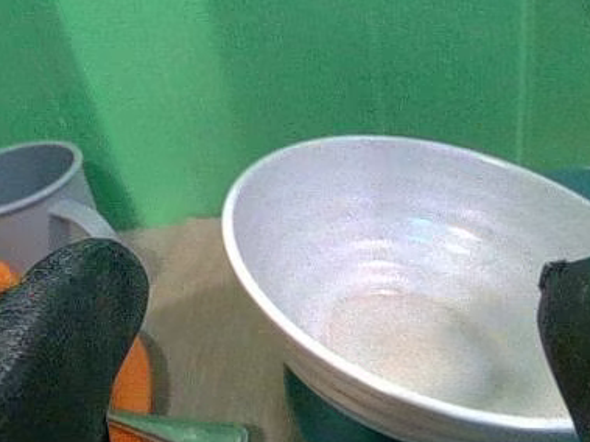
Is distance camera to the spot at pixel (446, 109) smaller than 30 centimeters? No.
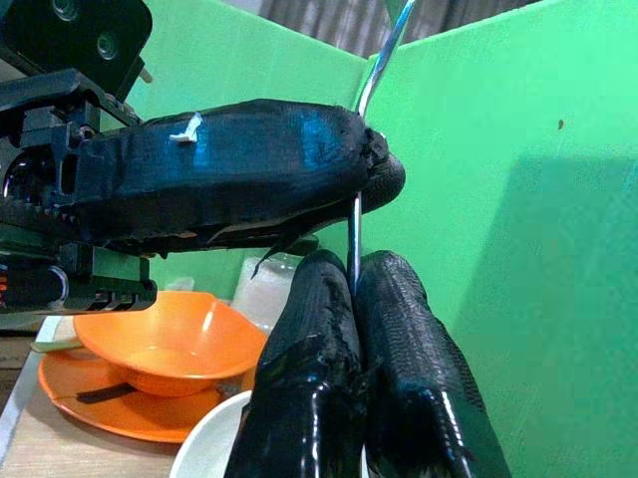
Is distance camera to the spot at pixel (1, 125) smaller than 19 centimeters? Yes.
